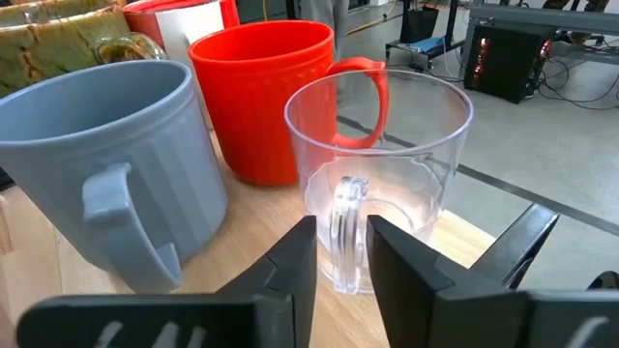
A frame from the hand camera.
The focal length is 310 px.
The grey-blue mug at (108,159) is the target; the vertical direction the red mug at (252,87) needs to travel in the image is down.
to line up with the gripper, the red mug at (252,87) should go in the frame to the right.
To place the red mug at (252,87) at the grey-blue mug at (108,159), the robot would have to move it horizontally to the left in the image.
